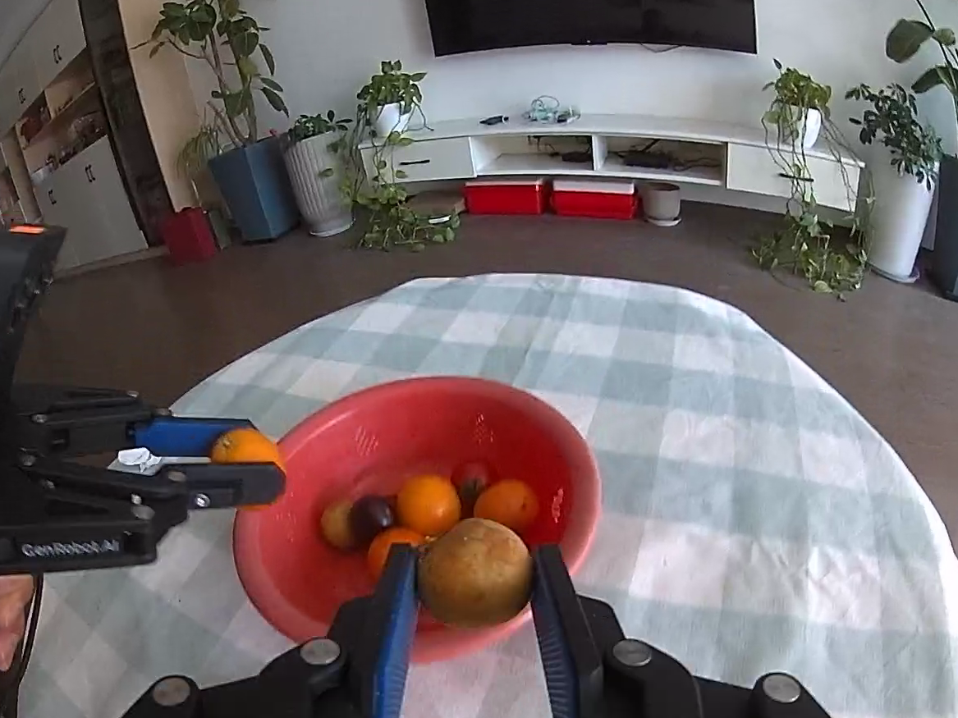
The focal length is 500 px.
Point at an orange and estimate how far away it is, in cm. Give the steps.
Pixel: (427, 500)
Edge pixels: (396, 505), (460, 505)
Size in pixels = 460 - 396 = 64 px
Physical size ≈ 3.7 cm
Distance from the camera = focal length * physical size / size in pixels = 500 * 3.7 / 64 = 28.9 cm
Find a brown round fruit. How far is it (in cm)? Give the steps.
Pixel: (472, 578)
Edge pixels: (474, 519), (474, 627)
Size in pixels = 627 - 519 = 108 px
Physical size ≈ 2.5 cm
Distance from the camera = focal length * physical size / size in pixels = 500 * 2.5 / 108 = 11.6 cm
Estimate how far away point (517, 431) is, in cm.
30.8
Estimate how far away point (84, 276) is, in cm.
313.6
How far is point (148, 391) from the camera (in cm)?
150.7
